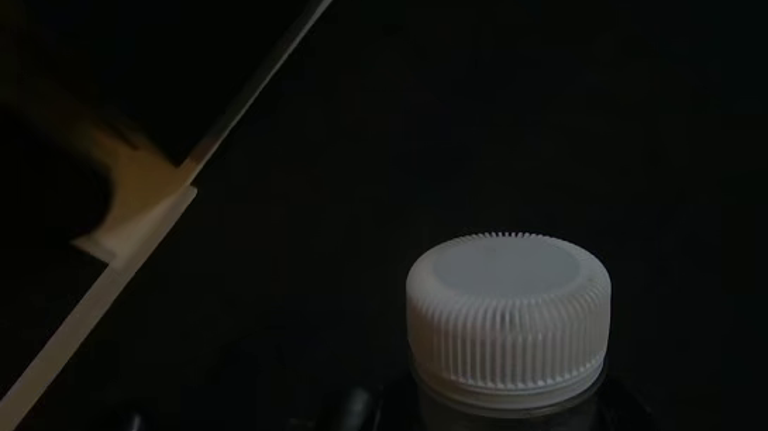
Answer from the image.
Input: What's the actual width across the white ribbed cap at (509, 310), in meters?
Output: 0.027
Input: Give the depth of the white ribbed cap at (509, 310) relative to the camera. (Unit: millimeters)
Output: 67
